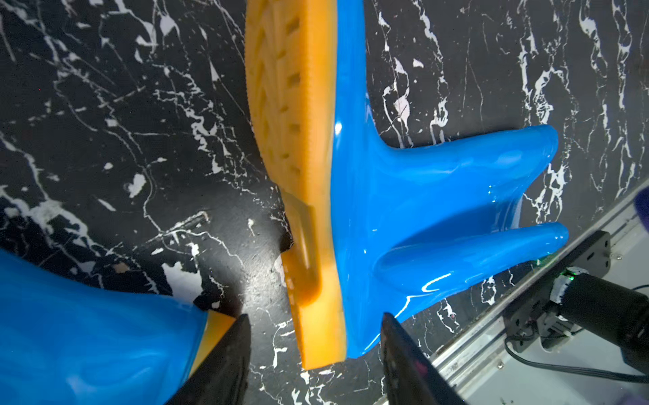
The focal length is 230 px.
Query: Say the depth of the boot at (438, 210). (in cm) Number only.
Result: 21.1
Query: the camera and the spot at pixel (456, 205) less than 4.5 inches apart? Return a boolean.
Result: false
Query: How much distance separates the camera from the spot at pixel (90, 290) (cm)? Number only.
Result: 12.6
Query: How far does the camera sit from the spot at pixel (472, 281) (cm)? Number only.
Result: 21.6
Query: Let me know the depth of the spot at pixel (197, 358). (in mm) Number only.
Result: 125
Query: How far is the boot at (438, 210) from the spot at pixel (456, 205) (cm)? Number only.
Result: 2.1
